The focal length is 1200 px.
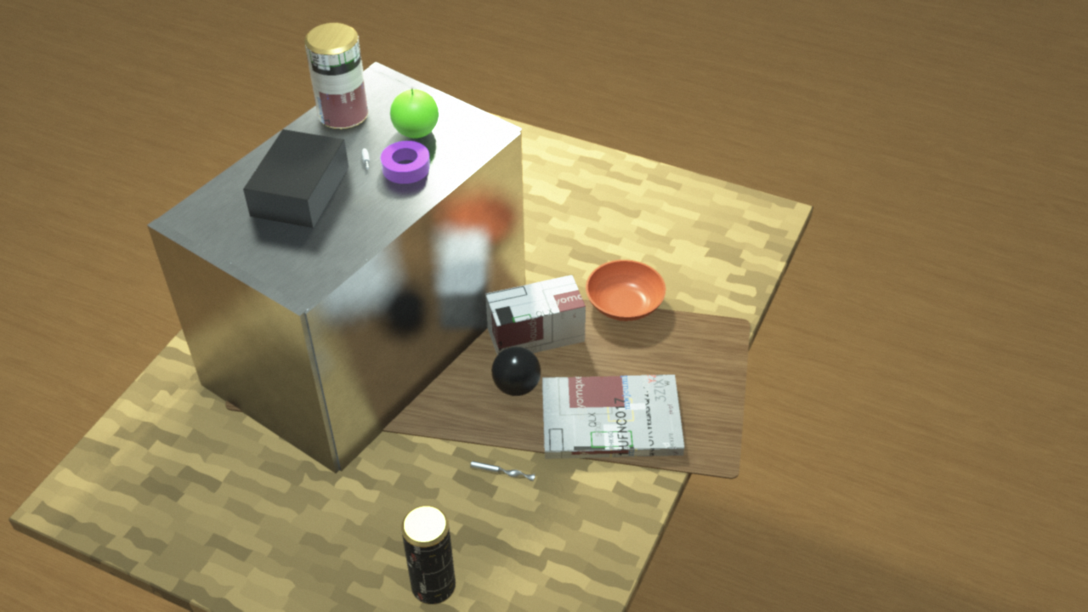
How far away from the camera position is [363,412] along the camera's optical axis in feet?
4.98

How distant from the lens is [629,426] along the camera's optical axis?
5.122 feet

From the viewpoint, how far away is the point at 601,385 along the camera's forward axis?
160.9cm

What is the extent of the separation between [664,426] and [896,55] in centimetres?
231.4

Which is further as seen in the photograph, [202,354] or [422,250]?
[202,354]

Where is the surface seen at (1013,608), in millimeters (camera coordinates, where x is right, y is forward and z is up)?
(893, 2272, -575)

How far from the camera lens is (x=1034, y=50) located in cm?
352.0

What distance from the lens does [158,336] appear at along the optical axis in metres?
2.77

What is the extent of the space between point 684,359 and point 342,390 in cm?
48.7

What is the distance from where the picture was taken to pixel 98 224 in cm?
303.0

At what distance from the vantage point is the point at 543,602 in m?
1.41

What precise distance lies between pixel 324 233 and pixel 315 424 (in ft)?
0.80

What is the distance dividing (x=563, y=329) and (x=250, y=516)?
484mm

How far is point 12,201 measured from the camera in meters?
3.10

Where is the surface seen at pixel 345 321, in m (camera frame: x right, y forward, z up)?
(-0.231, 1.394, -0.018)

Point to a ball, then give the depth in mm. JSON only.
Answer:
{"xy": [516, 371], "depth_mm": 1571}

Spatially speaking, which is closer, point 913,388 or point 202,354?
point 202,354

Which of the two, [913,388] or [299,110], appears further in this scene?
[299,110]
